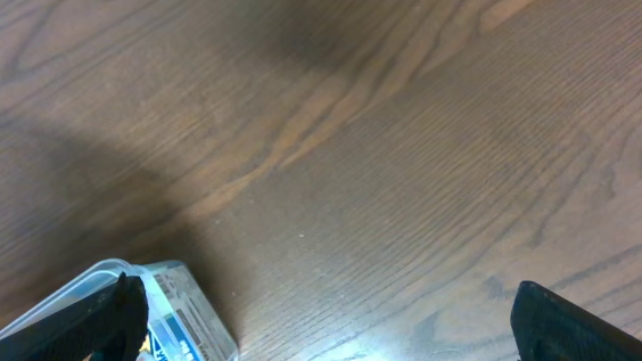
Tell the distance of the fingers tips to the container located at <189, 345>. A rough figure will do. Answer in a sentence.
Right now, the container located at <189, 345> is 23 centimeters from the gripper tips.

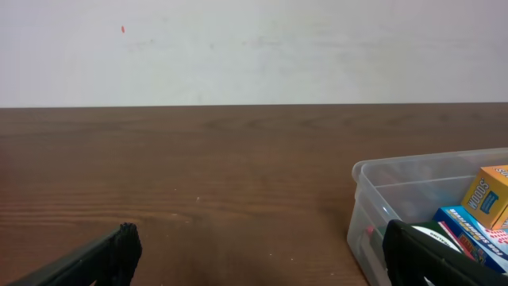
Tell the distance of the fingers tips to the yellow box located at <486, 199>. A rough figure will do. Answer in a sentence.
Right now, the yellow box located at <486, 199> is 31 centimeters from the gripper tips.

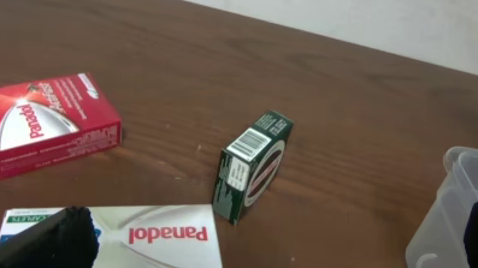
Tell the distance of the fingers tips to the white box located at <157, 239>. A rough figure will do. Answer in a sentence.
Right now, the white box located at <157, 239> is 17 centimeters from the gripper tips.

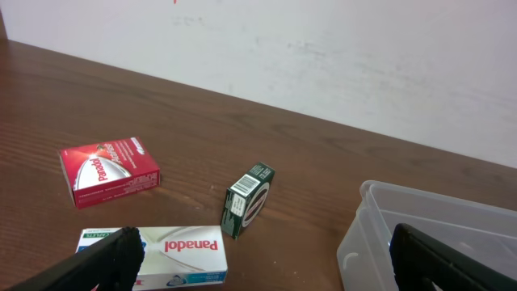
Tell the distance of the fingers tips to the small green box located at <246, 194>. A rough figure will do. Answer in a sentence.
Right now, the small green box located at <246, 194> is 17 centimeters from the gripper tips.

